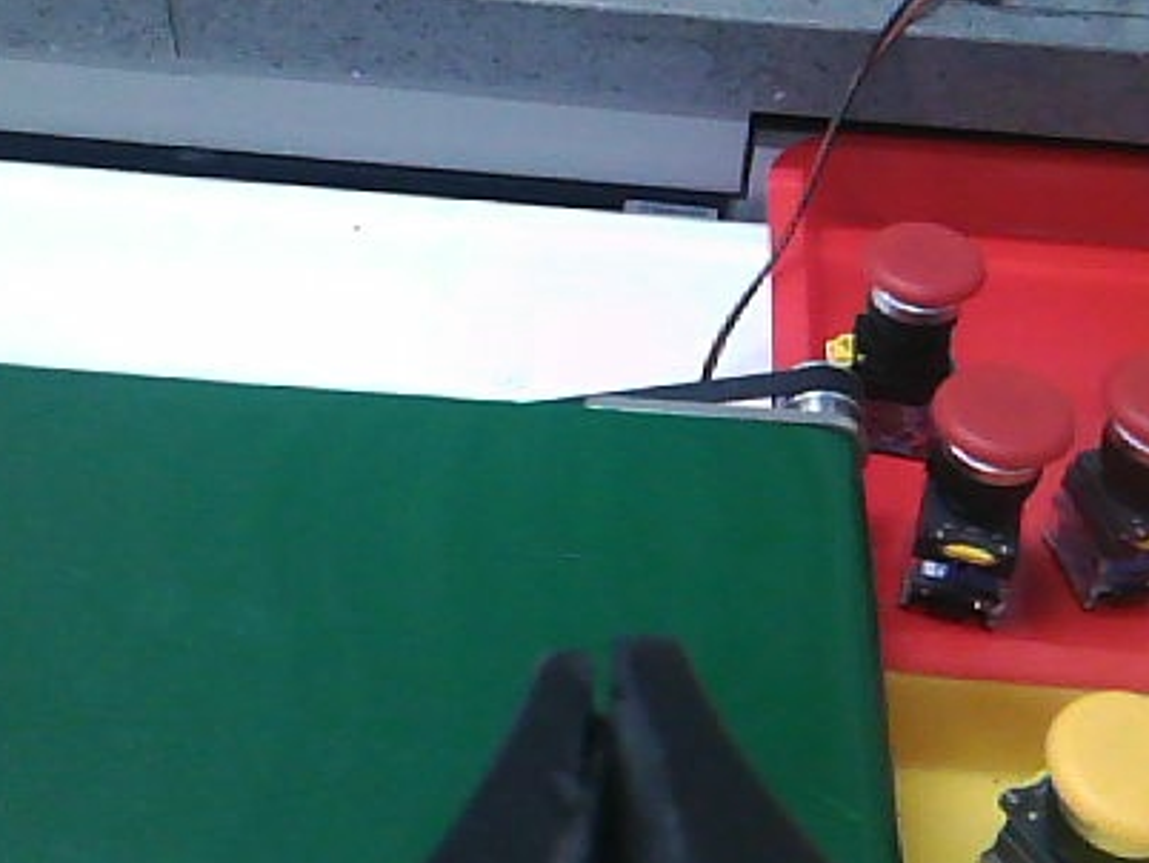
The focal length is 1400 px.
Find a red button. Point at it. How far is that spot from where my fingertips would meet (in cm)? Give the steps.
Where the fingertips would meet: pixel (630, 759), depth ~ 11.7 cm
Red button: pixel (1007, 418), depth ~ 38.2 cm
Forward = object depth - fingertip depth = 38.2 - 11.7 = 26.5 cm
Right of the fingertips ~ 10.9 cm
Down from the fingertips ~ -2.0 cm
Straight-line distance = sqrt(forward**2 + right**2 + down**2) = sqrt(26.5**2 + 10.9**2 + (-2.0)**2) = 28.7 cm
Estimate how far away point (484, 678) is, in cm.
32.6
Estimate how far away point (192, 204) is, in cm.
56.6
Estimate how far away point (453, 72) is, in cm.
52.8
